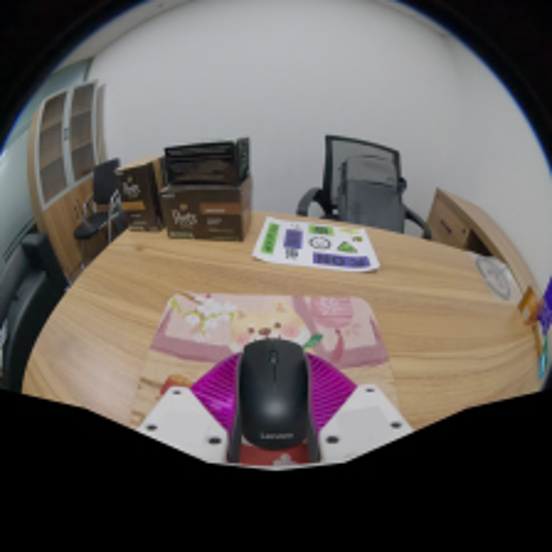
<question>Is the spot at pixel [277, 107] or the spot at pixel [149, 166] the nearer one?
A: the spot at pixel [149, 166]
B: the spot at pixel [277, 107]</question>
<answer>A</answer>
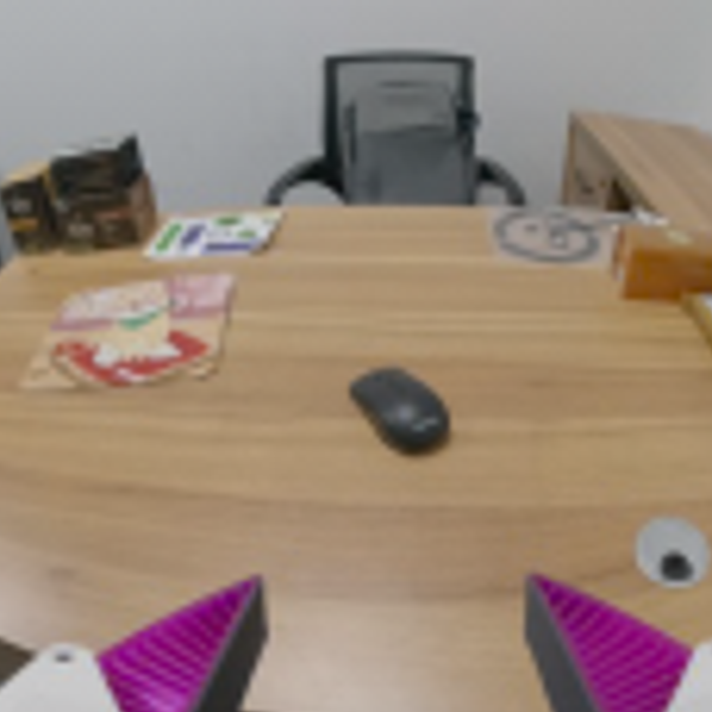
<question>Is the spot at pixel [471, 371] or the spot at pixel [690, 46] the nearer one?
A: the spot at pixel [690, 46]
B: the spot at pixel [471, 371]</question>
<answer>B</answer>
